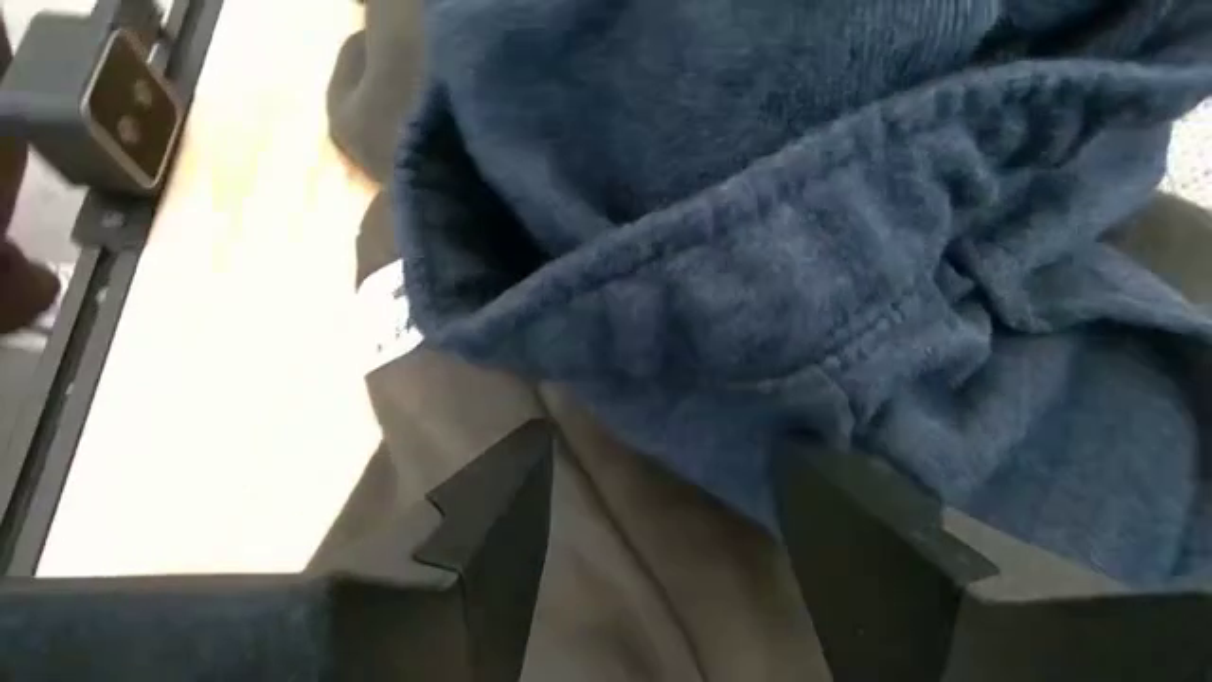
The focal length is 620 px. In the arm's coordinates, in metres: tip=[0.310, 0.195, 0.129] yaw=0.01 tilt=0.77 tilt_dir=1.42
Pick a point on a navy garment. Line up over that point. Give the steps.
Navy garment: pixel (760, 205)
Where the gripper would land: (667, 449)
Offset right in the image: about 0.005 m
Offset up in the image: about 0.026 m
Image right, in the arm's axes = (cos(yaw), sin(yaw)) = (cos(0.01), sin(0.01)) = (1.000, 0.010)
Image up, in the arm's axes = (-sin(yaw), cos(yaw)) = (-0.010, 1.000)
Move = offset right * image right + offset up * image up = 0.005 * (1.000, 0.010) + 0.026 * (-0.010, 1.000) = (0.005, 0.026) m
New position = tip + move = (0.310, 0.195) + (0.005, 0.026) = (0.315, 0.221) m
Length of the move = sqrt(0.005^2 + 0.026^2) = 0.026 m
Lined up to begin with (within 0.02 m)? 0.026 >= 0.02, so no
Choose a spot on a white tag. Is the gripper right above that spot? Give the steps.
White tag: pixel (392, 338)
Where the gripper would land: (667, 449)
Offset right in the image: about -0.062 m
Offset up in the image: about 0.042 m
Image right, in the arm's axes = (cos(yaw), sin(yaw)) = (cos(0.01), sin(0.01)) = (1.000, 0.010)
Image up, in the arm's axes = (-sin(yaw), cos(yaw)) = (-0.010, 1.000)
Move = offset right * image right + offset up * image up = -0.062 * (1.000, 0.010) + 0.042 * (-0.010, 1.000) = (-0.062, 0.041) m
New position = tip + move = (0.310, 0.195) + (-0.062, 0.041) = (0.248, 0.236) m
Length of the move = sqrt((-0.062)^2 + 0.041^2) = 0.074 m
Lined up (within 0.02 m)? 0.074 >= 0.02, so no
